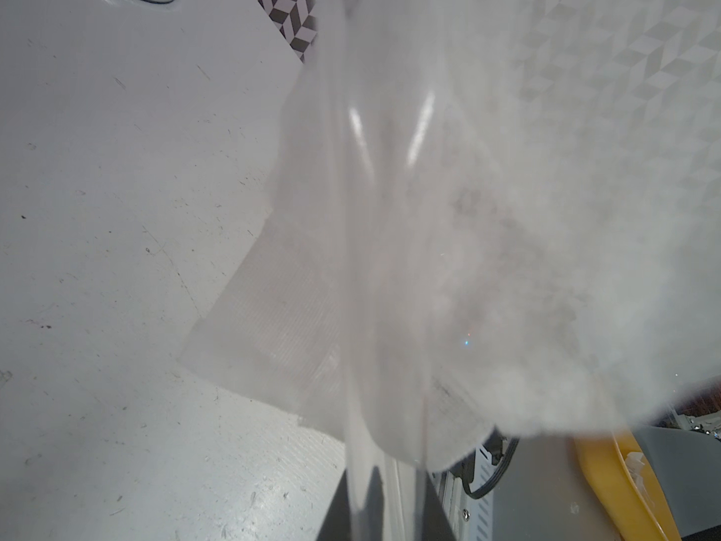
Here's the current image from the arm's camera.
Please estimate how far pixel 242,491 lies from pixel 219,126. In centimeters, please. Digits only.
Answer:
29.7
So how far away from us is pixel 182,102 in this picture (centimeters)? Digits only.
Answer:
31.3
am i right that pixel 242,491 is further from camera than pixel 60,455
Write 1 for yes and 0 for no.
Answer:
1
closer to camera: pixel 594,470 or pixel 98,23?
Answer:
pixel 98,23
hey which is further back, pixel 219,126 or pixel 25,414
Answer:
pixel 219,126
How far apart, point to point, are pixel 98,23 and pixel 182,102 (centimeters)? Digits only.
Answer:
7.5
